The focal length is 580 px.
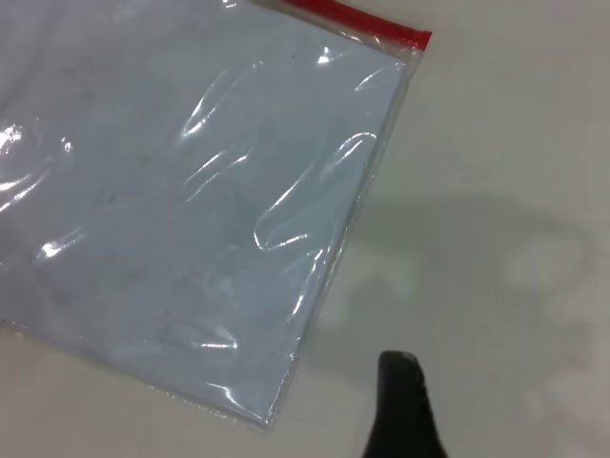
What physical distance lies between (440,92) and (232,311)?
17.0 centimetres

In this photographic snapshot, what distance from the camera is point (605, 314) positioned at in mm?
322

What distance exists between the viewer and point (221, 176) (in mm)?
328

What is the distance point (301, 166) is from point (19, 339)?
0.616 feet

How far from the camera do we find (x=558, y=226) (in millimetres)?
323

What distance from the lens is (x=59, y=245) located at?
0.331m

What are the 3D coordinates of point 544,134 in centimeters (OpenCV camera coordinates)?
(13.5, -5.5, 32.3)

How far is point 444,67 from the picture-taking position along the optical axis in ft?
1.065

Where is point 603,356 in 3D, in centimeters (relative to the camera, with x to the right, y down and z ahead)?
(16.7, 6.7, 32.2)

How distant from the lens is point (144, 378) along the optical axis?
33.0 centimetres

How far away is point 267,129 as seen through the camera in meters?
0.327

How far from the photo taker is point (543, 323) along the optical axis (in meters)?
0.323

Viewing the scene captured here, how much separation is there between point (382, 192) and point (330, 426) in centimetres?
13.5

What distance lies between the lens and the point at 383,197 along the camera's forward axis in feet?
1.069

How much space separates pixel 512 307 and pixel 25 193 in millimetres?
281

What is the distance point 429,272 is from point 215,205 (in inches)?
4.95

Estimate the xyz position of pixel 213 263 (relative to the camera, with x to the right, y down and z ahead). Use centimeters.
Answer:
(-4.9, 1.7, 32.8)

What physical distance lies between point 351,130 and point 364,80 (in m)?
0.029
